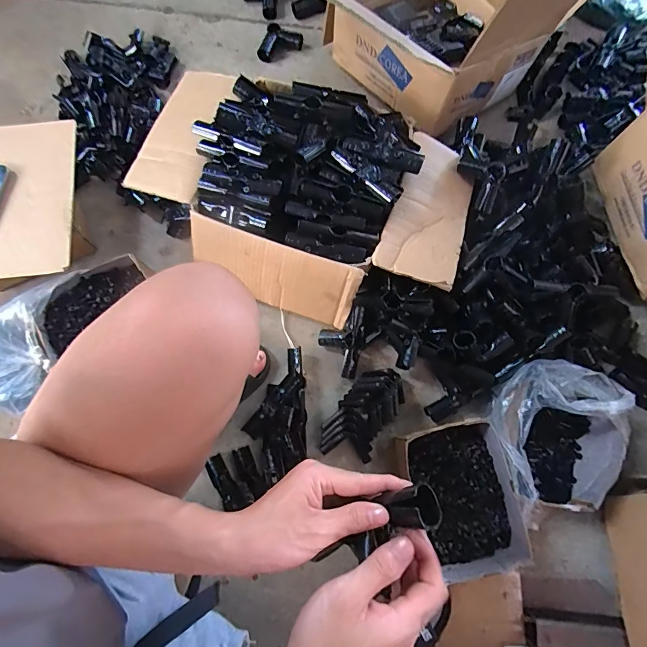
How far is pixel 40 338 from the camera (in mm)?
648

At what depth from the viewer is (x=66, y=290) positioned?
2.178ft

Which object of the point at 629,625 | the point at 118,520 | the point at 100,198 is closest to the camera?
the point at 118,520

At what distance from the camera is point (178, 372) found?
0.283 m

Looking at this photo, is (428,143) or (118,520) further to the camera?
(428,143)

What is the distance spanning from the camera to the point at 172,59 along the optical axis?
85.4cm

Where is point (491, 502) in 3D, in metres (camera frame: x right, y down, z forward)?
(0.264, 0.280, 0.609)

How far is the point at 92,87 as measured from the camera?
820 mm

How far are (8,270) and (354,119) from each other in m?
0.614

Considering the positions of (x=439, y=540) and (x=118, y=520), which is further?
(x=439, y=540)

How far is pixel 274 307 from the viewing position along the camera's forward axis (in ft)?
2.370

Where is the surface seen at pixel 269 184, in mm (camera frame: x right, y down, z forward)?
(-84, -218, 608)

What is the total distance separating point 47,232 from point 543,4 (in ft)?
2.929

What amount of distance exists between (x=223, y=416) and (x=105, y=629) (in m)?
0.205

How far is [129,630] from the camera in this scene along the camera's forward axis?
0.385 m

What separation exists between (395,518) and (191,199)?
0.568m

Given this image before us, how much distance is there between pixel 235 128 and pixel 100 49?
0.482 meters

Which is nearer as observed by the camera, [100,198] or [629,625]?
[629,625]

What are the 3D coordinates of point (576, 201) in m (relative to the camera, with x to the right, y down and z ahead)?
(0.421, -0.202, 0.647)

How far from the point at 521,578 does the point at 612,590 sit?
0.509ft

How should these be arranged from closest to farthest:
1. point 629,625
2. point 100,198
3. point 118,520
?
point 118,520, point 629,625, point 100,198

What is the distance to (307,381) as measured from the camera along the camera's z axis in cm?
69.8

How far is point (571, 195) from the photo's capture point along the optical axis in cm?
64.2
